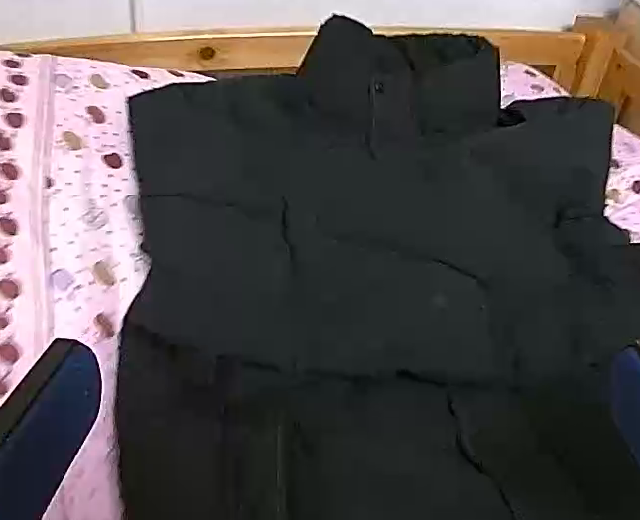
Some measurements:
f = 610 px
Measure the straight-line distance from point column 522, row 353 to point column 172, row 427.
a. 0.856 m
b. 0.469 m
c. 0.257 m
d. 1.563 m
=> c
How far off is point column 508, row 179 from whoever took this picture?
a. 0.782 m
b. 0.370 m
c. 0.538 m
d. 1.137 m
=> c
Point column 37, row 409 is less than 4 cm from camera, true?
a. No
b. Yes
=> a
